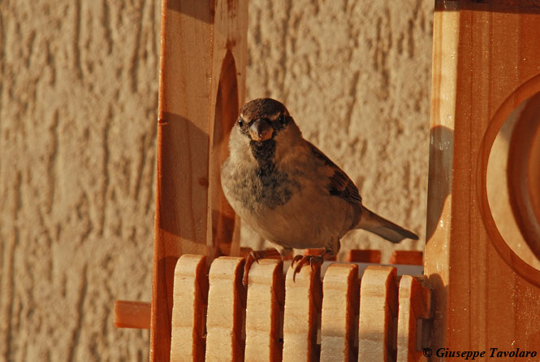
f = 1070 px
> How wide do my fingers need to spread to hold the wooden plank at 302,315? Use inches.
0.7 inches.
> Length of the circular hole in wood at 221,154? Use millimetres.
126 millimetres.
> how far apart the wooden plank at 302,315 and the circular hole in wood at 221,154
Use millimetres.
167 millimetres.
